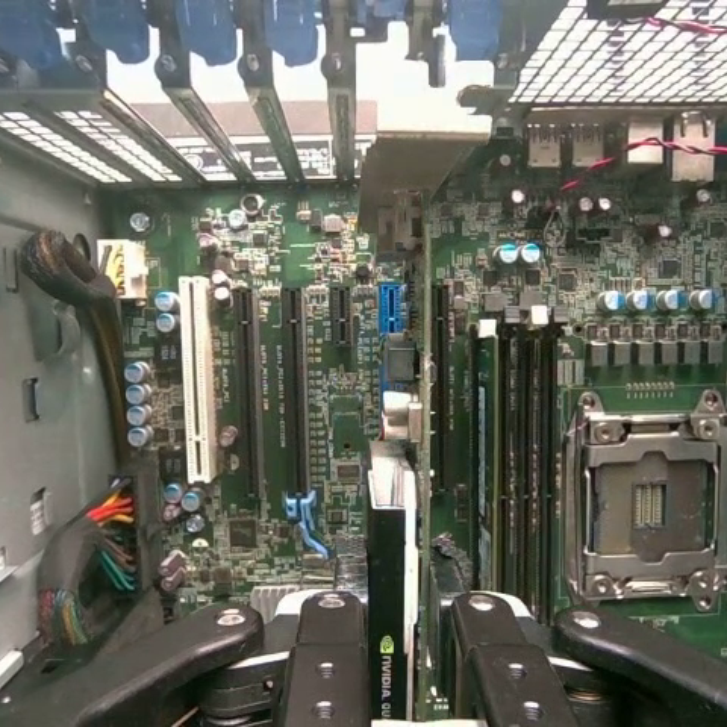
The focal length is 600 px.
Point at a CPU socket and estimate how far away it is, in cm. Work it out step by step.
Location: (650, 476)
Edge pixels: (649, 415), (649, 597)
Size in pixels = 597 - 415 = 182 px
True size ≈ 8.3 cm
Depth = focal length × true size / size in pixels = 600 × 8.3 / 182 = 27.4 cm
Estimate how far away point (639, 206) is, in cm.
25.6
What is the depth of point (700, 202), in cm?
25.4
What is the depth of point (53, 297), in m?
0.215
